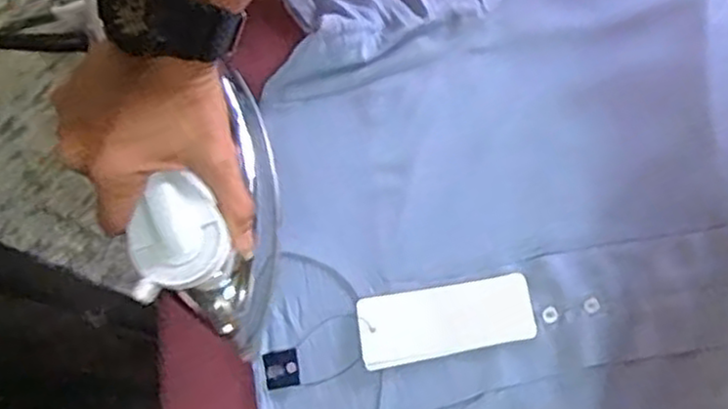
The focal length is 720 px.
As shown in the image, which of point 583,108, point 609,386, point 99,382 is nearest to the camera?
point 609,386

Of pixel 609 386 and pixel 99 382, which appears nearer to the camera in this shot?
pixel 609 386

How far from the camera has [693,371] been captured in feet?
1.581

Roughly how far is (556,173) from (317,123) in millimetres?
185

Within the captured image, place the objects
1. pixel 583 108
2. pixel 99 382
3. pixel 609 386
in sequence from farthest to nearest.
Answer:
pixel 99 382
pixel 583 108
pixel 609 386

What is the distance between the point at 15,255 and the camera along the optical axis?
2.985 ft

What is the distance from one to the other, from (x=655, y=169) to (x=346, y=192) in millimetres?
229

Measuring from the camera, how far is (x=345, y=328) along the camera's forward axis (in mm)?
510

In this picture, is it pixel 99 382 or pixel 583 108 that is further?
pixel 99 382

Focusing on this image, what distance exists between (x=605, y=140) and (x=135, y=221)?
13.29 inches

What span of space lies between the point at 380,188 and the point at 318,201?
4.8 centimetres

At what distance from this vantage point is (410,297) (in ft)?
1.674

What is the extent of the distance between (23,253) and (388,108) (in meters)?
0.601

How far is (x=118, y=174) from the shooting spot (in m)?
0.374

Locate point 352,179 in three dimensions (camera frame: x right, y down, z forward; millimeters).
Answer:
(-9, -19, 544)

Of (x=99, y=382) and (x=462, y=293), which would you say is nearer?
(x=462, y=293)

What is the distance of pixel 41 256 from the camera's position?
970 millimetres

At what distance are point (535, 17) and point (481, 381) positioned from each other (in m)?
0.283

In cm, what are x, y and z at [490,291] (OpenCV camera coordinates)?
(8.9, 6.1, 50.6)

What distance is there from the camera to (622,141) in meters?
0.530

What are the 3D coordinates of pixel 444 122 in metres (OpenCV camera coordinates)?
(0.061, -0.063, 0.547)

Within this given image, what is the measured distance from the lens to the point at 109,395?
981 millimetres

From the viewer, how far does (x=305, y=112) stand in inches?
21.89
